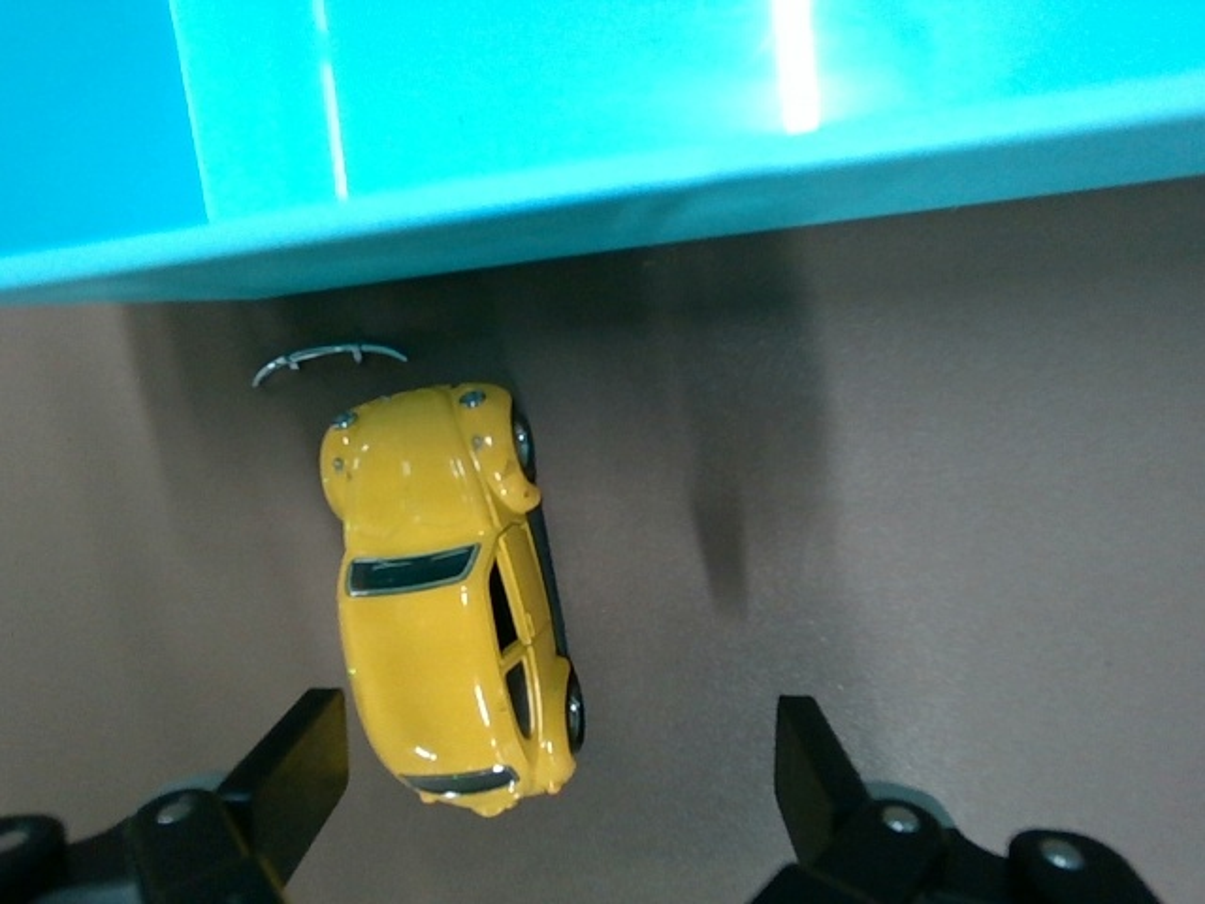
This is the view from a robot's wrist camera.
(1) With the gripper opened to 2.2cm, will the car fit between the fingers?
Solution: No
(2) What's the span of the car along its longest direction? Round it.
Solution: 10cm
(3) Estimate how far from the lens the car is. Round it.
Solution: 16cm
